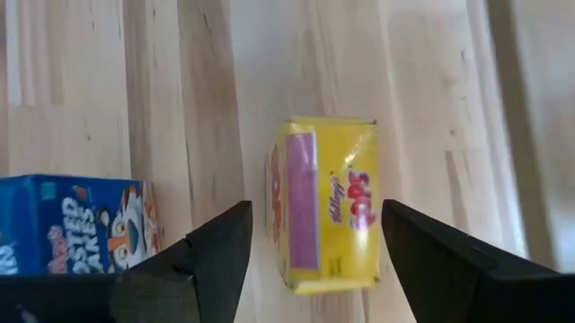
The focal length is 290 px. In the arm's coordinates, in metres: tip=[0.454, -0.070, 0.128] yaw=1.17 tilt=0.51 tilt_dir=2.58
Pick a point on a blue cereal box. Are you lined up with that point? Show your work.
Blue cereal box: at (78, 221)
Spot straight below the gripper: (318, 210)
Offset right in the picture ≈ -0.107 m
Offset up in the picture ≈ -0.006 m
Picture right, in the arm's axes = (cos(yaw), sin(yaw)) = (cos(1.17), sin(1.17)) = (0.390, 0.921)
Picture up, in the arm's axes = (-sin(yaw), cos(yaw)) = (-0.921, 0.390)
Move = offset right × picture right + offset up × picture up = -0.107 × (0.390, 0.921) + (-0.006) × (-0.921, 0.390) = (-0.036, -0.101) m
Target = tip + move = (0.454, -0.070) + (-0.036, -0.101) = (0.418, -0.171) m
Length of the move = √((-0.036)² + (-0.101)²) = 0.107 m
Lined up (within 0.02 m)? 0.107 ≥ 0.02, so no
